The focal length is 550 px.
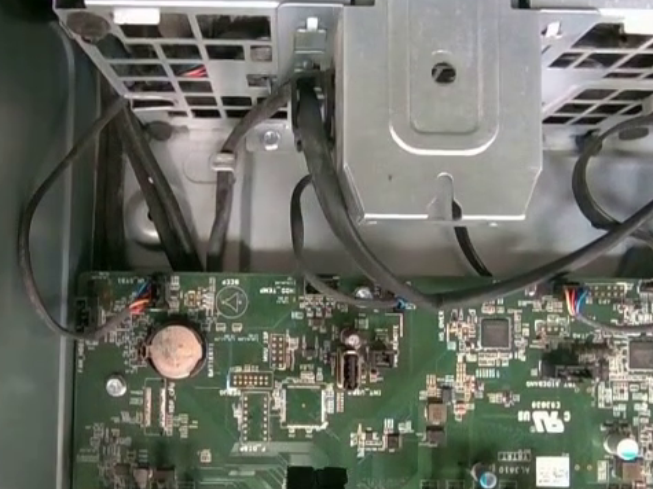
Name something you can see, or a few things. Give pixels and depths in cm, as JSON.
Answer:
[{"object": "coin battery", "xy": [176, 348], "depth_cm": 19.9}]

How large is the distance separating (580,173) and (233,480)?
0.572ft

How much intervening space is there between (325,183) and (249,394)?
3.92 inches

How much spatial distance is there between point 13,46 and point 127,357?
113mm

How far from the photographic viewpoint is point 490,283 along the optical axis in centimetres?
21.4

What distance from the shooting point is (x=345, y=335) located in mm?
200

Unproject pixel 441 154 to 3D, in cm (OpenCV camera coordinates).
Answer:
(2.8, -2.1, 13.5)

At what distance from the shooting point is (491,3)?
14.0 centimetres

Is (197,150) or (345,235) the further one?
(197,150)

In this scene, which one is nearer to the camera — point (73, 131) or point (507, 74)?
point (507, 74)

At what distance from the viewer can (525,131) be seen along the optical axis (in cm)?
13.7

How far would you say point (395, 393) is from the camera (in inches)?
8.24

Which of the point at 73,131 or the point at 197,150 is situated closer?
the point at 73,131

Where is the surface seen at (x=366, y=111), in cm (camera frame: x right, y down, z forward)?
(0.9, -3.2, 13.5)

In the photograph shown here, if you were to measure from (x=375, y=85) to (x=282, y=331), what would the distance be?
0.11 m

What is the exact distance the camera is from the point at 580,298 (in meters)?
0.20

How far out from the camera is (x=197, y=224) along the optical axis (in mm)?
227

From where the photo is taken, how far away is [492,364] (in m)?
0.21
